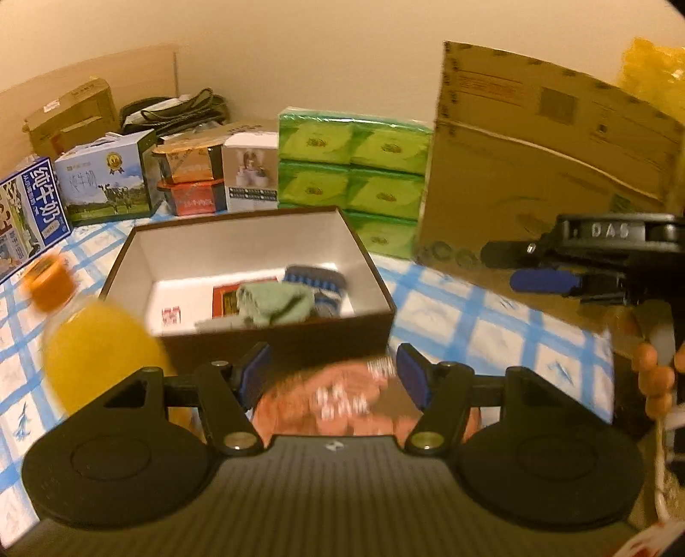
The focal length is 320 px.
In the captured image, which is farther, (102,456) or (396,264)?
(396,264)

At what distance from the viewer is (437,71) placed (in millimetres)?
829

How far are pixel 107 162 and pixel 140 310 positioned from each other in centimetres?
44.1

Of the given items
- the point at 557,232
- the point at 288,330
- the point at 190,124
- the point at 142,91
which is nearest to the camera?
the point at 557,232

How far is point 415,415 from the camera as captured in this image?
0.258 m

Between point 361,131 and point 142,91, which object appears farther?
point 142,91

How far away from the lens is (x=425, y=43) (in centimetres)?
78.8

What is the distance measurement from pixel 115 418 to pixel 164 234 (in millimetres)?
464

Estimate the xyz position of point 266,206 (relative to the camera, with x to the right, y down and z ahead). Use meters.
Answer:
(-0.140, -0.133, 0.638)

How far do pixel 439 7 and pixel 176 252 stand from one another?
99.1cm

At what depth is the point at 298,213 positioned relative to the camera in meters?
0.497

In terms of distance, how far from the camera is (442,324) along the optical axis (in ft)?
1.509

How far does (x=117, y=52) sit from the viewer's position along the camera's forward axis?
1.027m

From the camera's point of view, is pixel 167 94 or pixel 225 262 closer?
pixel 225 262

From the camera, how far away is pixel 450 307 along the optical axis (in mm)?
487

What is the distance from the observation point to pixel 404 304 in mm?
496

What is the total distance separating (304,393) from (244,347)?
0.073 m

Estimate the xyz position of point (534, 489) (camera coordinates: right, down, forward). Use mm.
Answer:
(35, 39, 38)

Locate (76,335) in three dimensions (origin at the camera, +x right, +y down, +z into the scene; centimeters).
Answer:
(-14.0, 3.5, 12.9)

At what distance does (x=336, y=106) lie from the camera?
108.3 cm

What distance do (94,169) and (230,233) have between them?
475mm

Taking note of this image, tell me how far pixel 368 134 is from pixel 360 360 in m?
0.367

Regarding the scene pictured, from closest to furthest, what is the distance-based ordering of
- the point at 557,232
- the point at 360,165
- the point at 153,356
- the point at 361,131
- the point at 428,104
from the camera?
the point at 557,232 < the point at 153,356 < the point at 361,131 < the point at 360,165 < the point at 428,104
